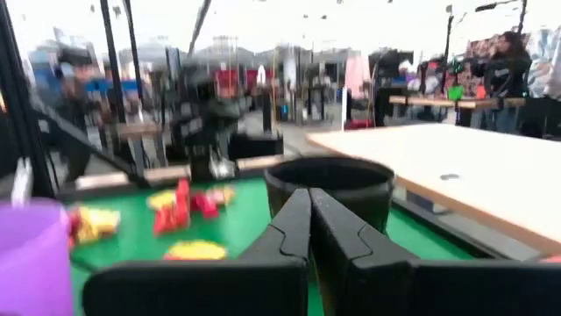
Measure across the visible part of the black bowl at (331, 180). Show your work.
Real size ~ 14.9 cm
Edges: (265, 180), (391, 198)
Size in the image = sqrt((391 - 265)**2 + (198 - 180)**2) = 127 px
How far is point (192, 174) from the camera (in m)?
0.750
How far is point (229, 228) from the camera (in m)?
0.512
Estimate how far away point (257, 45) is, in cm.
463.3
